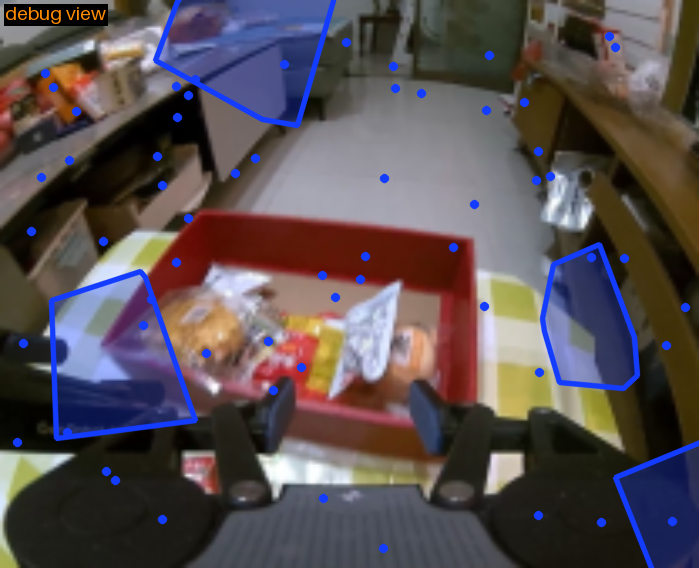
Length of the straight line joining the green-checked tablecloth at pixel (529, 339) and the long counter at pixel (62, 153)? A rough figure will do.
706 mm
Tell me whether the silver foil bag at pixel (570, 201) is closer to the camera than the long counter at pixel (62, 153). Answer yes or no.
no
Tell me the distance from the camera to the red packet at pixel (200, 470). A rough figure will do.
227 mm
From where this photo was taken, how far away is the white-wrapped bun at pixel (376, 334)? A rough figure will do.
251 mm
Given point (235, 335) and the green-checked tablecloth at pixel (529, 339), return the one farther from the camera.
the green-checked tablecloth at pixel (529, 339)
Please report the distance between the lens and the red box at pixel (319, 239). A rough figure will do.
352 mm
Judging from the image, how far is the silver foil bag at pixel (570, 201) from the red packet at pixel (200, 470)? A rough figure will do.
846 mm
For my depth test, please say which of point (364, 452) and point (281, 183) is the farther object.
point (281, 183)
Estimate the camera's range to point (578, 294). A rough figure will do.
555 mm
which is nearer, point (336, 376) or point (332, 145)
point (336, 376)
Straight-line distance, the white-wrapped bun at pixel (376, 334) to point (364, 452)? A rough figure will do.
92 mm
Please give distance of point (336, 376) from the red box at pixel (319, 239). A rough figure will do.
148 mm
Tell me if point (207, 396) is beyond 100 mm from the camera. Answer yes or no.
yes
